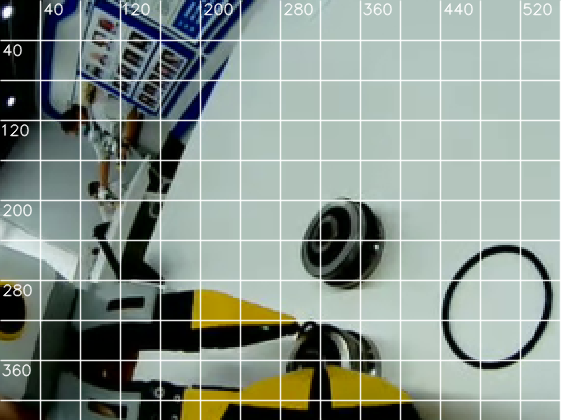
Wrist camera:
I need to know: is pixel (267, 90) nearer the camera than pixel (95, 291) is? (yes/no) No
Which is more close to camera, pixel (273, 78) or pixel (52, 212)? Pixel (273, 78)
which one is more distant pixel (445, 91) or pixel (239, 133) Pixel (239, 133)
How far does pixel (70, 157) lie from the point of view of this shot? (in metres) Roughly 3.876 m
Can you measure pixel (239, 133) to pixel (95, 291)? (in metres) Roughly 0.339 m
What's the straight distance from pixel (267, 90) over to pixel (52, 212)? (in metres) Roughly 4.288 m
